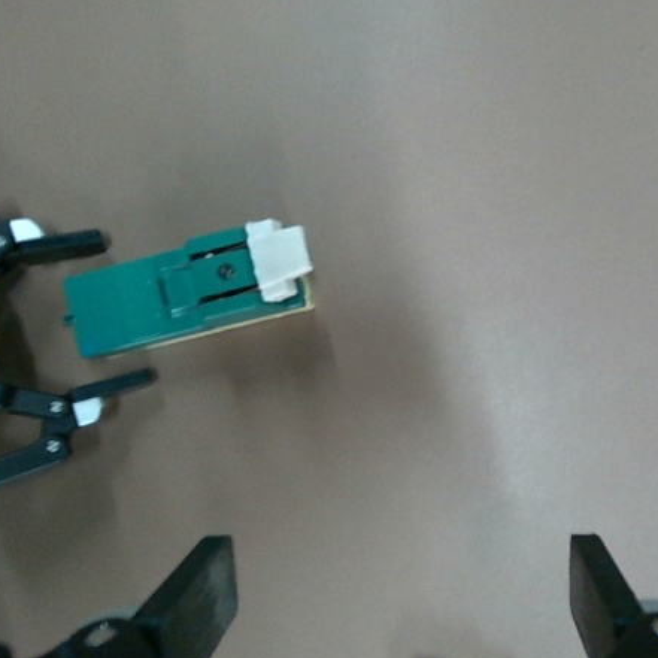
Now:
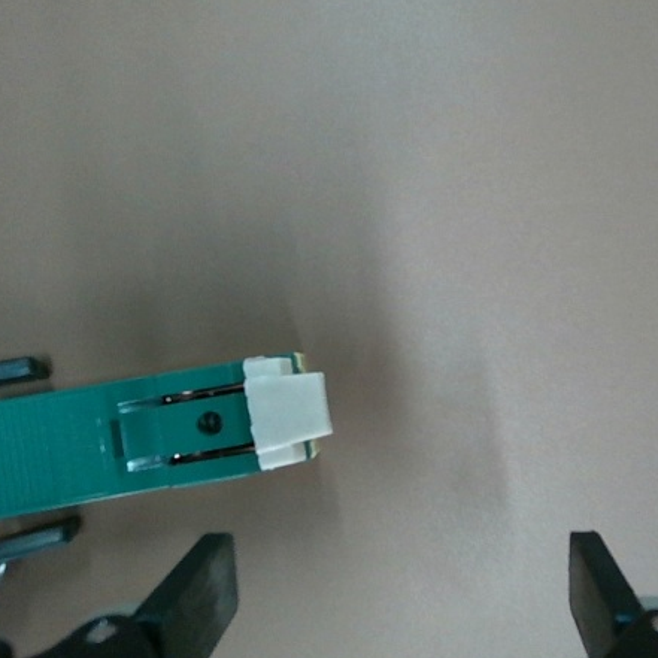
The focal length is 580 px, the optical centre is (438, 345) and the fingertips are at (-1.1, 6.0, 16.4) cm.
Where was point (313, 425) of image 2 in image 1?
[297, 263]
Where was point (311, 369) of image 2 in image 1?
[294, 225]
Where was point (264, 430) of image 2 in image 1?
[264, 271]
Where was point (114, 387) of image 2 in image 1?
[157, 257]
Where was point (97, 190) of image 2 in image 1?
[133, 119]
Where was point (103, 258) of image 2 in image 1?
[142, 170]
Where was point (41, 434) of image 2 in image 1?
[111, 295]
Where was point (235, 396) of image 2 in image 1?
[242, 251]
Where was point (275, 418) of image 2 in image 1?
[270, 261]
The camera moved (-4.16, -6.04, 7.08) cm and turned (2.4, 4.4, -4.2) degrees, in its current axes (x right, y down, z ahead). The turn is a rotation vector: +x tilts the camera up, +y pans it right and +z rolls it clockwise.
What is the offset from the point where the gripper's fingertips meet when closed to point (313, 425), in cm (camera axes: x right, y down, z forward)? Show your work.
In image 1: (297, 263)
Lens distortion: small
Without the rotation = (297, 263) rotated by (-2.4, -4.4, 4.2) degrees = (255, 274)
Shift in y = 274 - 425 = -151 px
Pixels from centre = 274 - 345 = -71 px
Depth = (focal length × move down - pixels from centre × move ahead) / shift = (580 × (-6.04) - (-71) × 7.08) / (-151) = (-3503.2 - (-502.68)) / (-151) = -3000.52 / (-151) = 19.9 cm
Right of the camera = (x - centre x) × depth / focal length = (313 - 438) × 19.9 / 580 = -4.3 cm
Down from the camera = (y - centre y) × depth / focal length = (425 - 345) × 19.9 / 580 = 2.7 cm
Offset = (right, down, depth) - fingertips = (-4.3, 2.7, 19.9) - (-1.1, 6.0, 16.4) = (-3.2, -3.3, 3.5) cm
Would closing now pinch that exact spot? no
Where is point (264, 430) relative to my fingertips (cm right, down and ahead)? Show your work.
In image 1: (264, 271)
Lens distortion: small
Without the rotation = (264, 271) rotated by (-2.4, -4.4, 4.2) degrees = (220, 280)
Shift in y = 280 - 430 = -150 px
Pixels from centre = 280 - 345 = -65 px
Depth = (focal length × move down - pixels from centre × move ahead) / shift = (580 × (-6.04) - (-65) × 7.08) / (-150) = (-3503.2 - (-460.2)) / (-150) = -3043 / (-150) = 20.3 cm
Right of the camera = (x - centre x) × depth / focal length = (264 - 438) × 20.3 / 580 = -6.1 cm
Down from the camera = (y - centre y) × depth / focal length = (430 - 345) × 20.3 / 580 = 3.0 cm
Offset = (right, down, depth) - fingertips = (-6.1, 3.0, 20.3) - (-1.1, 6.0, 16.4) = (-5.0, -3.0, 3.9) cm
Would closing now pinch that exact spot? no
